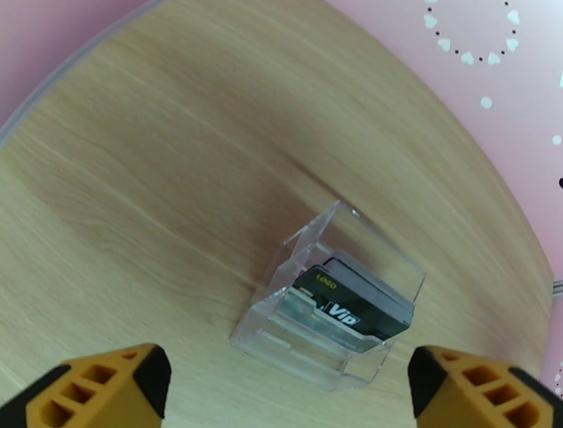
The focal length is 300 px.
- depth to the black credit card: 19.3 cm
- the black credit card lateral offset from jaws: 3.2 cm right
